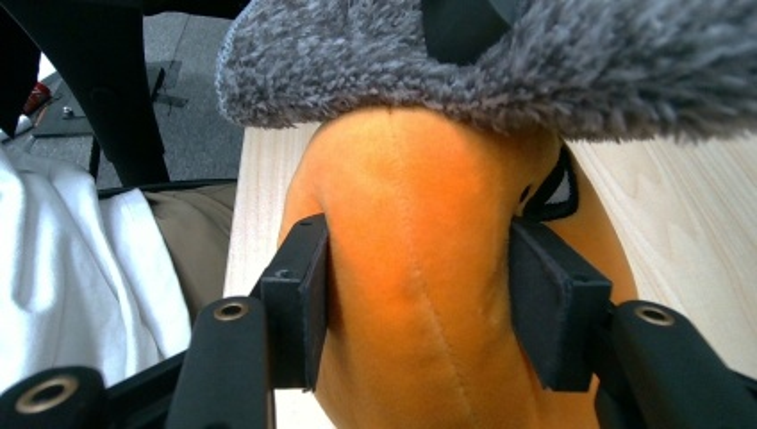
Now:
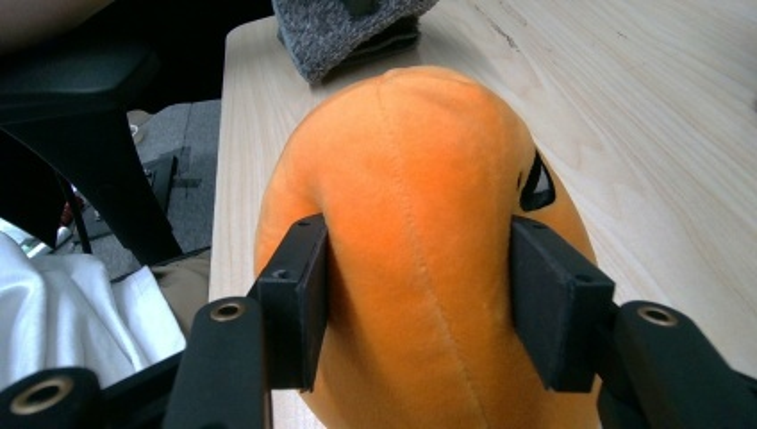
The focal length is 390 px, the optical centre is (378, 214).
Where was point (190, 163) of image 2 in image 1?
[178, 80]
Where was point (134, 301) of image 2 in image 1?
[124, 226]
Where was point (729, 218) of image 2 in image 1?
out of view
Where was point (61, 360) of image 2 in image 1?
[39, 283]
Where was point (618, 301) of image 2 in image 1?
hidden
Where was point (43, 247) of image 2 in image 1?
[1, 133]
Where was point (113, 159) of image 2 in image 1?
[117, 62]
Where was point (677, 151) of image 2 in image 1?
[733, 202]
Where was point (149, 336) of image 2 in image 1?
[138, 270]
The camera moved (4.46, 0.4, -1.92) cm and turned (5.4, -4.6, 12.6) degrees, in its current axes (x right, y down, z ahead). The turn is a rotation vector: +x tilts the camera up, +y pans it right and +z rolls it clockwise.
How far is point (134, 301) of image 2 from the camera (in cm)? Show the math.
In image 1: (124, 226)
Lens distortion: small
With the camera's turn undone = (124, 226) rotated by (-5.4, 4.6, -12.6) degrees = (175, 311)
Parallax in x = 175 - 134 = 41 px
Pixels from centre = 175 - 378 = -203 px
Depth = (focal length * move right - pixels from centre * move ahead) / parallax = (390 * 4.46 - (-203) * (-1.92)) / 41 = (1739.4 - 389.76) / 41 = 1349.64 / 41 = 32.9 cm
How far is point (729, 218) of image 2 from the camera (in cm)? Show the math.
In image 1: out of view, so can't triangulate
Estimated depth ~ 20.3 cm
